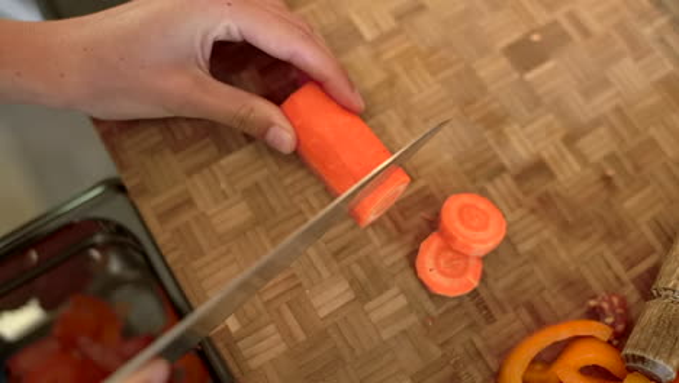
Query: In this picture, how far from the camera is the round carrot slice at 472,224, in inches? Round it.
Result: 18 in.
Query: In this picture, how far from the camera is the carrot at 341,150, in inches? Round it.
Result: 18 in.
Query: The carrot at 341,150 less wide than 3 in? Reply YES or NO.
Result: YES
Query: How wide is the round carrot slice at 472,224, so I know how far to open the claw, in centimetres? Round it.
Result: Somewhere near 3 cm.
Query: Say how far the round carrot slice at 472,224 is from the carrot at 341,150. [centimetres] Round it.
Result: It comes to 8 cm.
